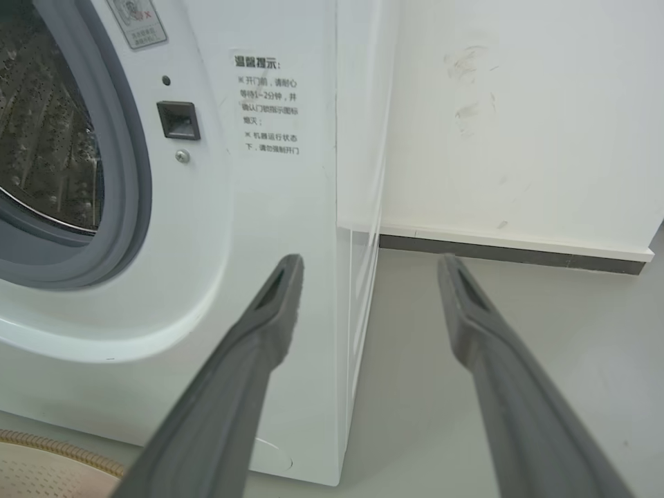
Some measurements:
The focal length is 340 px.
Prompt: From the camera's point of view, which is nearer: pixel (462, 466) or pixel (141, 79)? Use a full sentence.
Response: For pixel (462, 466) versus pixel (141, 79), closer to the camera is pixel (141, 79).

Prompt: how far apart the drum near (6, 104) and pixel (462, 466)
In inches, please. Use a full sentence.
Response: Measured point to point, the drum near (6, 104) and pixel (462, 466) are 32.4 inches apart.

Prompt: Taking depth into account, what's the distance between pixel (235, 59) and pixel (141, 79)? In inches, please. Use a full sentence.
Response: The distance of pixel (235, 59) from pixel (141, 79) is about 3.0 inches.

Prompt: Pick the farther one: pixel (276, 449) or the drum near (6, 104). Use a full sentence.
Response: Between pixel (276, 449) and the drum near (6, 104), the greater distance from the camera belongs to the drum near (6, 104).

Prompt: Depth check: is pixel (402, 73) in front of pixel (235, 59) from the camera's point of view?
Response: no

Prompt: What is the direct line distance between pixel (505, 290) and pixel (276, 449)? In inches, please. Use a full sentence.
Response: A string stretched from pixel (505, 290) to pixel (276, 449) would measure 24.5 inches.

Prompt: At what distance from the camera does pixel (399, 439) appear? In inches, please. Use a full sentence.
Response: Pixel (399, 439) has a depth from the camera of 20.4 inches.

